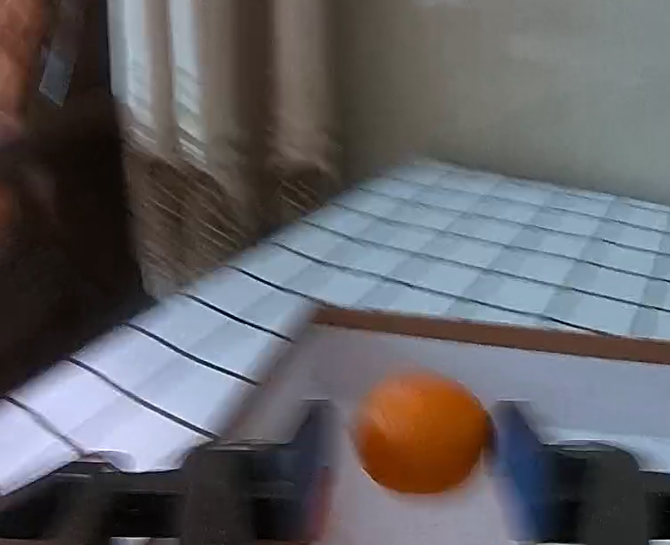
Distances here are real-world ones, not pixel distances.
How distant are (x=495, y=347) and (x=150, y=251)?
483mm

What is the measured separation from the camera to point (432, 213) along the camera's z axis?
1.617ft

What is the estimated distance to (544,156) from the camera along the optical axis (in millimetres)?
563

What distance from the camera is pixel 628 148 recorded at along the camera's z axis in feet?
1.702

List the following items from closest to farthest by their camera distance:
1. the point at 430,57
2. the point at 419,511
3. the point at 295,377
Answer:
the point at 419,511 < the point at 295,377 < the point at 430,57

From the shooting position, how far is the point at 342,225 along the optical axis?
472mm

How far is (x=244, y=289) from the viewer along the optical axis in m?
0.390

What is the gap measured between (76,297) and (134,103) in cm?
22.8

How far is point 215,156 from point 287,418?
0.382m

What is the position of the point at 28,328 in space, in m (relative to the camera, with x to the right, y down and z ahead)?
(-0.320, 0.059, 0.645)

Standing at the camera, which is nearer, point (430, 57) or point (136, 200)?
point (430, 57)

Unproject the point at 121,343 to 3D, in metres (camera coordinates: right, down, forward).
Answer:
(-0.112, 0.037, 0.336)

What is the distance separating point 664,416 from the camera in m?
0.236

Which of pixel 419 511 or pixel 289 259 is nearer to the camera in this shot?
pixel 419 511

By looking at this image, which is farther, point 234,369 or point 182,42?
point 182,42

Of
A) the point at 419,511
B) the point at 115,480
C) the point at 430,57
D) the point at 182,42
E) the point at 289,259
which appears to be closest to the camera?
the point at 115,480

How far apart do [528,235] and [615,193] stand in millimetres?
149

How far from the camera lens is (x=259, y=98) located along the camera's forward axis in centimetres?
59.5

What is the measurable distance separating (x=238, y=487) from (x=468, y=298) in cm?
29.4

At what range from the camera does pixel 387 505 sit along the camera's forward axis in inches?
8.98

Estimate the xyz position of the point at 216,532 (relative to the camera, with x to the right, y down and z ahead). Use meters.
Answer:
(-0.015, 0.033, 0.079)

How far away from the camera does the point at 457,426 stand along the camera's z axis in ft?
0.456

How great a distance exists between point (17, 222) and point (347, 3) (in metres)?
0.417
